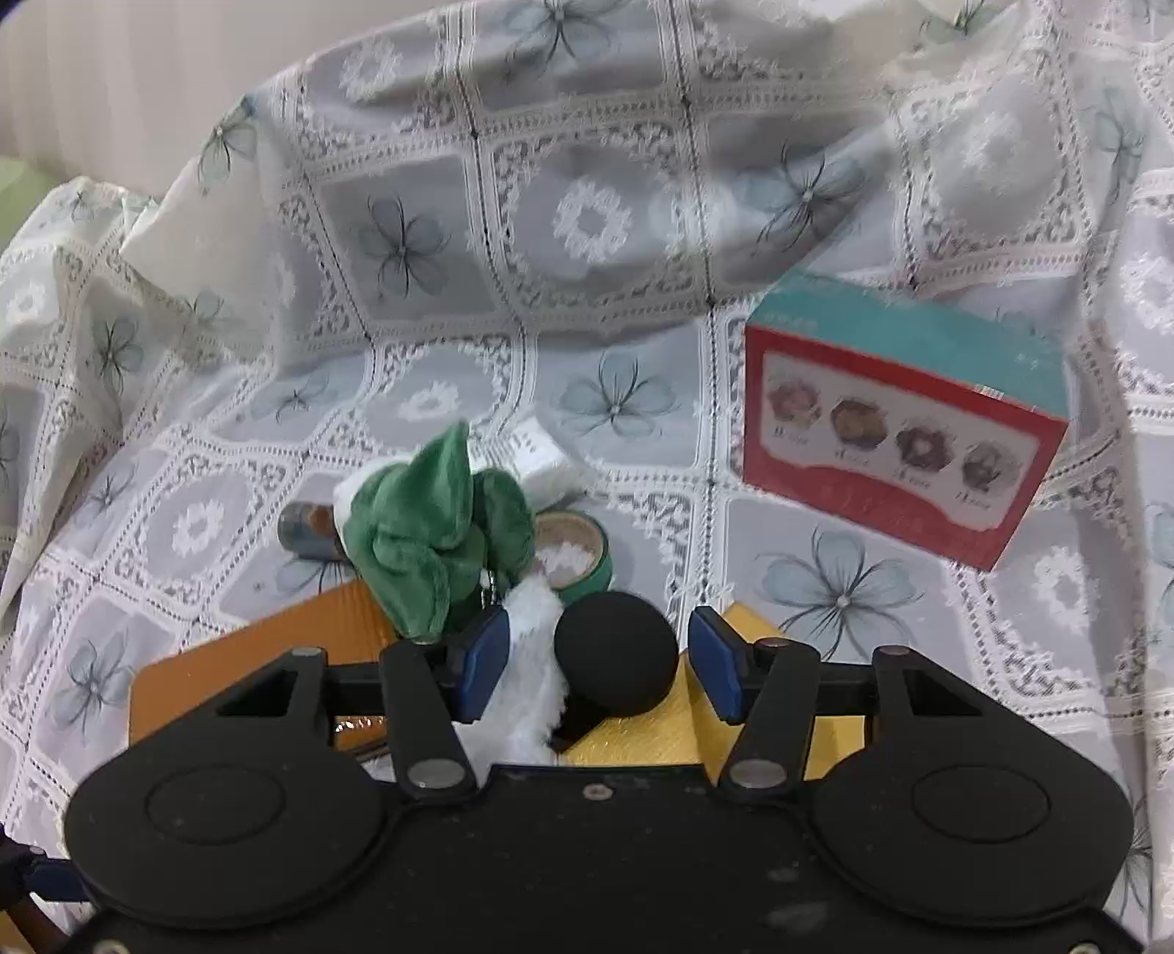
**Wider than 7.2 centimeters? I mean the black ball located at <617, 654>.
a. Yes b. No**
b

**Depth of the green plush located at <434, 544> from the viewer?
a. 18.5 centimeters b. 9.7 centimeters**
a

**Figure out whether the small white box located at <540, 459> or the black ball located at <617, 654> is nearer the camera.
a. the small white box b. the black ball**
b

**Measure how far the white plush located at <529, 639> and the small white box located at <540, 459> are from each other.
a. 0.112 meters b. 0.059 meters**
a

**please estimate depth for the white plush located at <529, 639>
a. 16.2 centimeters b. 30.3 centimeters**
a

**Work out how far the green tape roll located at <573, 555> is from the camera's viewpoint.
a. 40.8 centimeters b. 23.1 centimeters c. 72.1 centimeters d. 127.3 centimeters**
b

